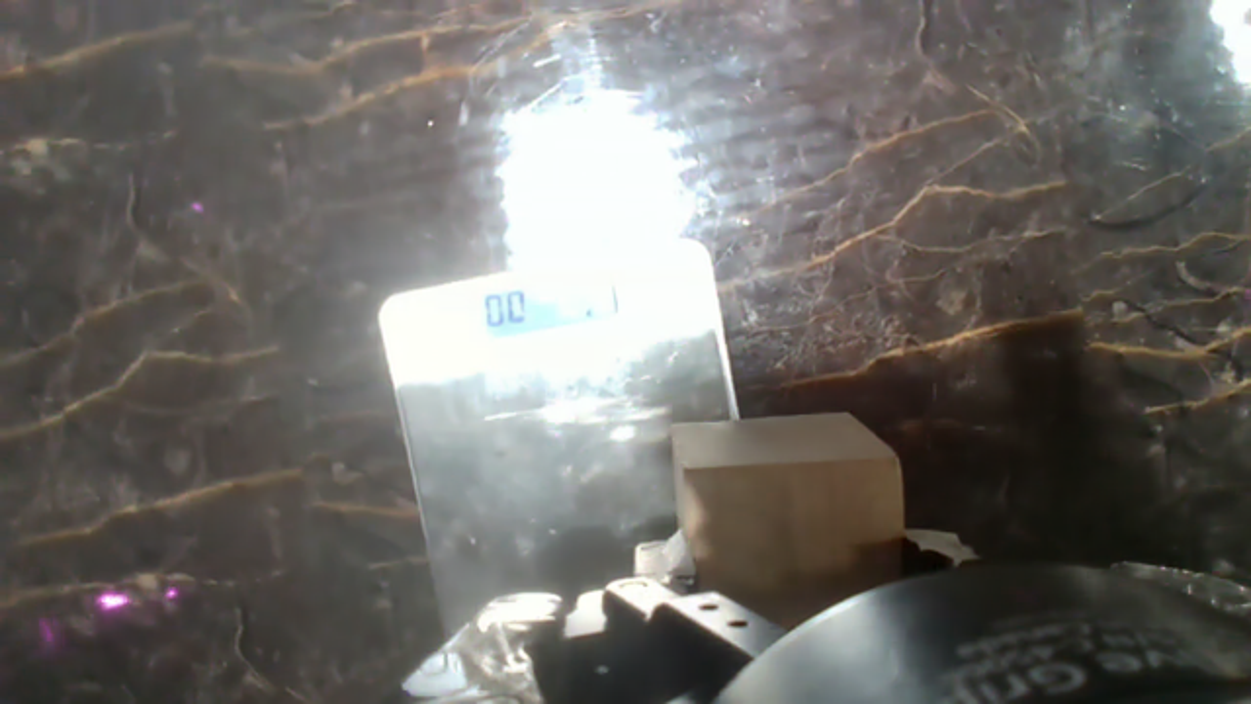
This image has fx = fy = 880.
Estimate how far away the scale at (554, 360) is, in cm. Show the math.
True size: about 10.4 cm
Opposite edges: (411, 466), (733, 399)
Apparent size = sqrt((733 - 411)^2 + (466 - 399)^2) = 329 px
Distance from the camera = focal length * true size / apparent size = 880 * 10.4 / 329 = 27.8 cm
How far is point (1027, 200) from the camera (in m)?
0.282
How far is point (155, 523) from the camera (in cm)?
29.4
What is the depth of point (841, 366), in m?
0.286
